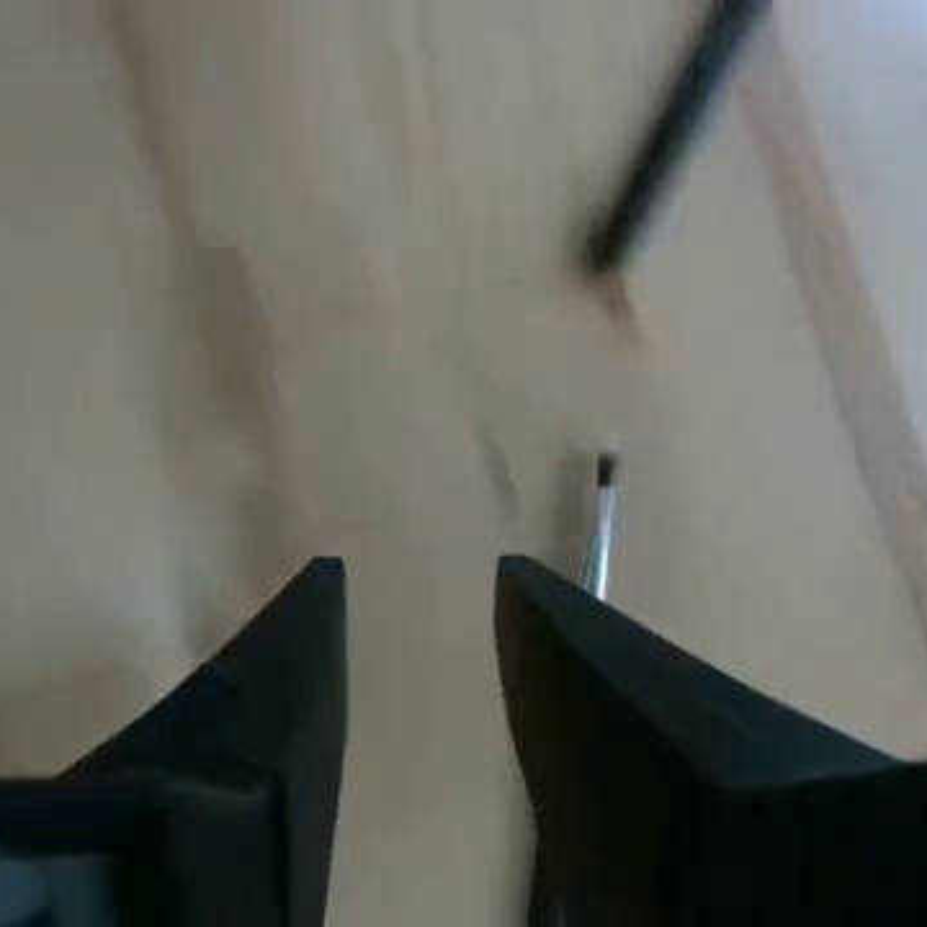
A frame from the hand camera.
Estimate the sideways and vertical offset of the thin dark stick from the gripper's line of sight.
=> 55 millimetres right, 68 millimetres up
